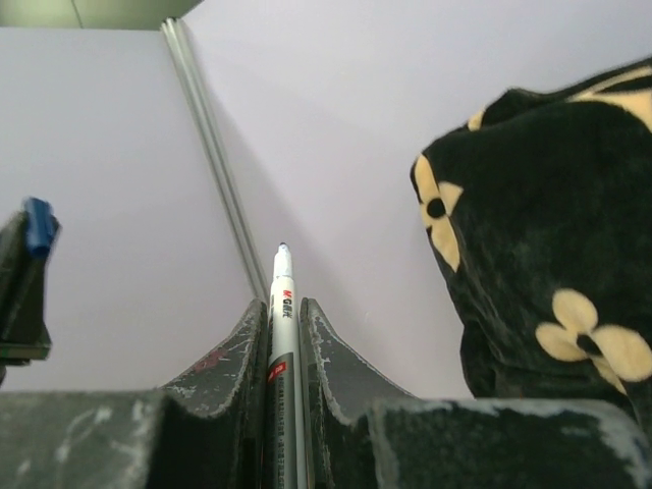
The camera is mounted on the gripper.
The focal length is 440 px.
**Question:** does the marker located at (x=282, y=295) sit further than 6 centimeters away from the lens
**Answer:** Yes

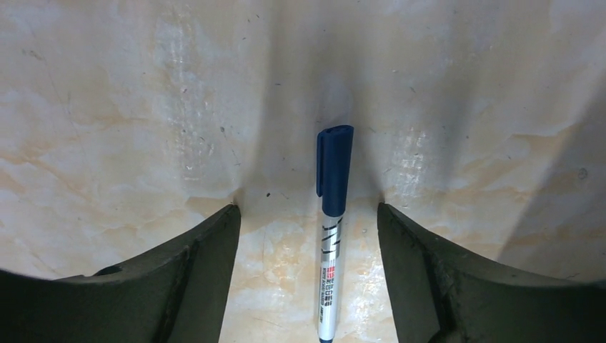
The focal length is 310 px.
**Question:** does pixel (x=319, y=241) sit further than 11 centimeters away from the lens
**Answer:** Yes

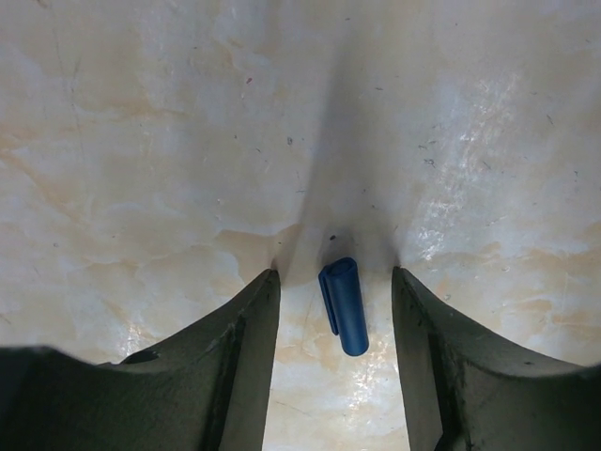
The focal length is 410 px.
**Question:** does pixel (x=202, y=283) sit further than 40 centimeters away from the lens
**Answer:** No

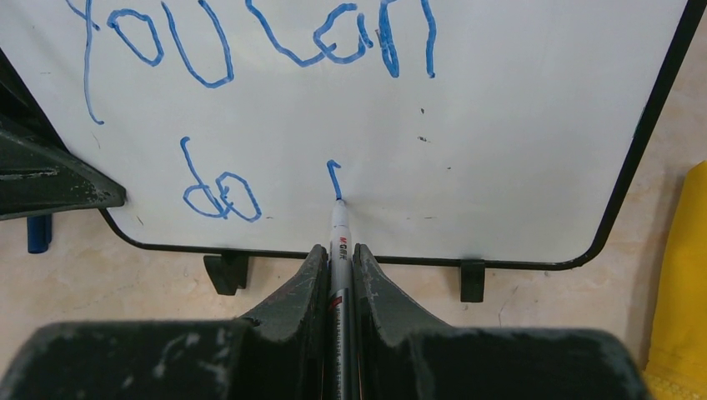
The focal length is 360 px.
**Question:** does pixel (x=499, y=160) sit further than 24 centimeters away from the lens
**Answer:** No

